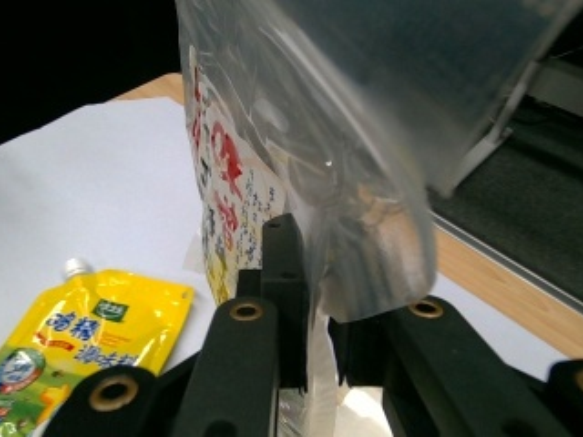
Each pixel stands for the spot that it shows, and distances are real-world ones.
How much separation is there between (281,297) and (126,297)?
36.3 cm

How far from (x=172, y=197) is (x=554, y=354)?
45.5 cm

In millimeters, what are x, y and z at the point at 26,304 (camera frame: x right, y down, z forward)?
(-270, 88, 390)

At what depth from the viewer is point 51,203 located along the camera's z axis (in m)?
0.477

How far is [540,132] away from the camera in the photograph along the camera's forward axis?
5.841 ft

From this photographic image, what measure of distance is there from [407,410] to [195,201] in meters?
0.454

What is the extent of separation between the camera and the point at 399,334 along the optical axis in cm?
6.9

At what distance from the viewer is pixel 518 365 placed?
0.392 meters

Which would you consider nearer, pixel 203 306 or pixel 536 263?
pixel 203 306

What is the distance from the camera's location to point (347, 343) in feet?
0.256

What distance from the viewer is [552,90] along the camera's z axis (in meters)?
1.441

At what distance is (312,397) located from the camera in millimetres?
87

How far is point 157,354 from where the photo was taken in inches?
14.09

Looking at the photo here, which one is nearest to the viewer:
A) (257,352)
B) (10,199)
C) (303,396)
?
(257,352)

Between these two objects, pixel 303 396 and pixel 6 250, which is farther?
pixel 6 250

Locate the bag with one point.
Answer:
(292, 137)

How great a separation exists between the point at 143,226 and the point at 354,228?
0.435 m

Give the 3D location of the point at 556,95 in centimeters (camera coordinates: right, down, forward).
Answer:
(94.9, -44.2, 144.7)
